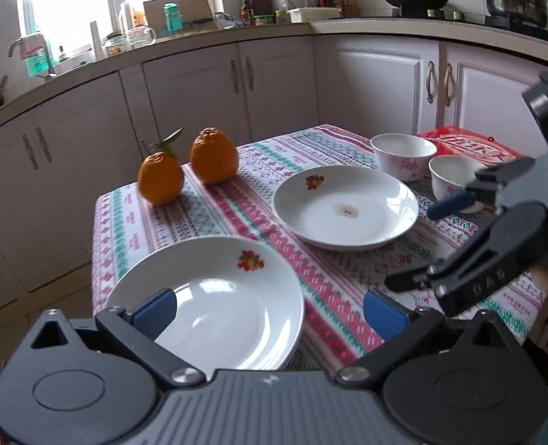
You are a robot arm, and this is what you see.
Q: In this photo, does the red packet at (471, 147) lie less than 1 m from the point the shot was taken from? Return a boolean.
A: True
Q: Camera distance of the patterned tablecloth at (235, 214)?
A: 0.393 m.
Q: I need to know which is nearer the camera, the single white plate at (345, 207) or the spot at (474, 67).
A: The single white plate at (345, 207).
